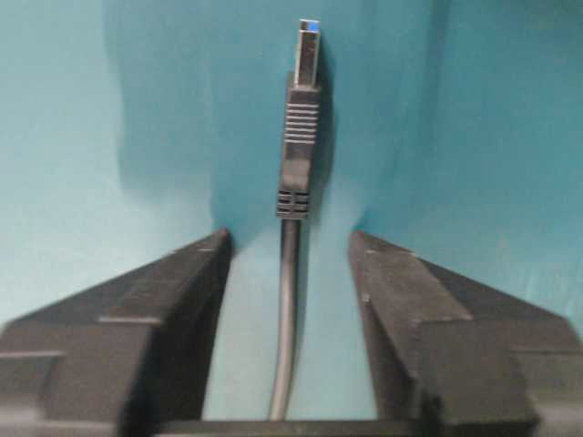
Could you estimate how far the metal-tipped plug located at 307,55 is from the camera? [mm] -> Roughly 134 mm from the viewpoint.
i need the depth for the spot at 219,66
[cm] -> Close to 14.0 cm.
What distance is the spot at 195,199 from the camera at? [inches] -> Around 6.2 in.
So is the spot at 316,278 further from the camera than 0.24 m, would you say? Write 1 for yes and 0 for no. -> 0
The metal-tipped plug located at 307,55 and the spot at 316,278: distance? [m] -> About 0.063 m apart.
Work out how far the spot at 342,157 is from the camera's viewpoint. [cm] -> Its depth is about 15.0 cm.
